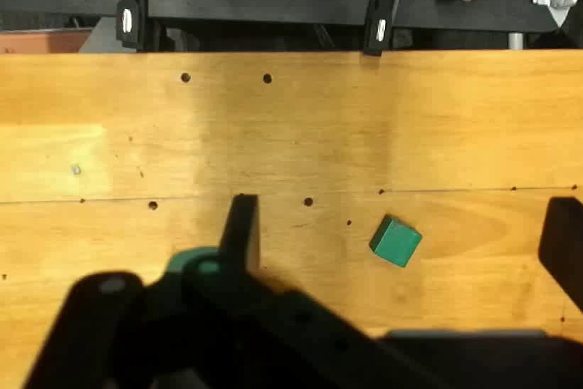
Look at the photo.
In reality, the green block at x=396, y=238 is 4.6 centimeters wide.
